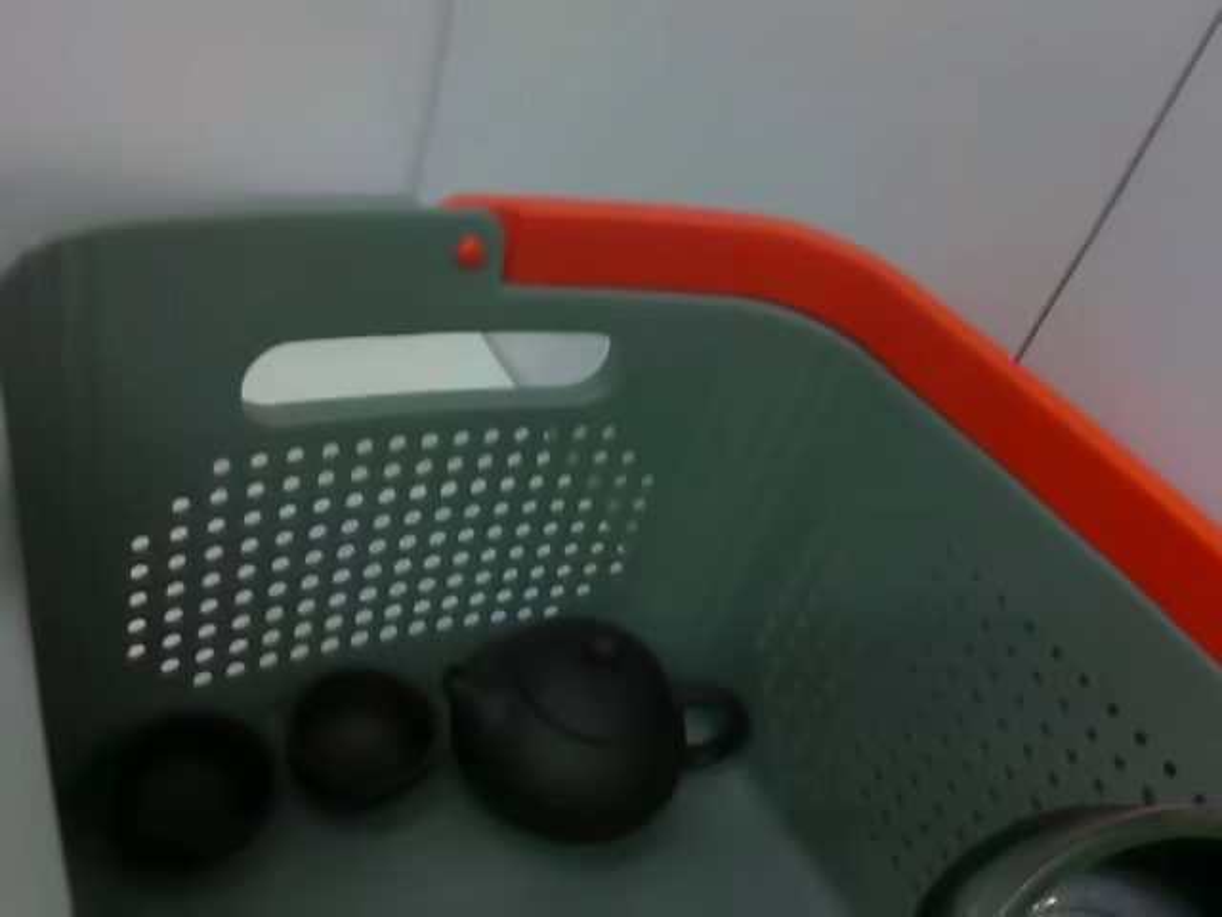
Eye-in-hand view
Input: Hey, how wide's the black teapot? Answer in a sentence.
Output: The true width of the black teapot is 2.8 inches.
